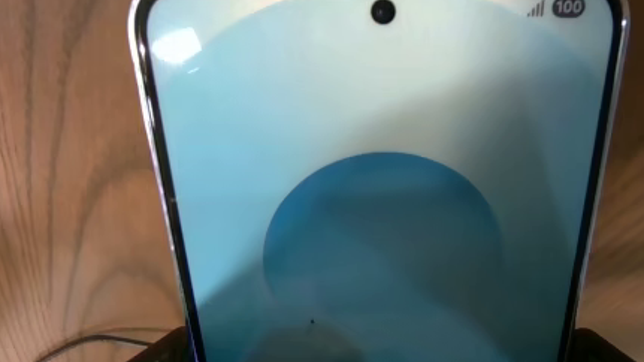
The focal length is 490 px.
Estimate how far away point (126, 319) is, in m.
0.347
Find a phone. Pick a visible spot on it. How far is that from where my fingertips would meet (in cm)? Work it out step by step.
Where the fingertips would meet: at (372, 360), depth ~ 9.5 cm
Phone: at (378, 102), depth ~ 7.2 cm
Forward = object depth - fingertip depth = 7.2 - 9.5 = -2.3 cm
Right of the fingertips ~ 0.1 cm
Down from the fingertips ~ -4.6 cm
Distance = sqrt(forward**2 + right**2 + down**2) = sqrt((-2.3)**2 + 0.1**2 + (-4.6)**2) = 5.1 cm
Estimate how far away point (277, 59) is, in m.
0.069
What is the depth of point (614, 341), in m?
0.370
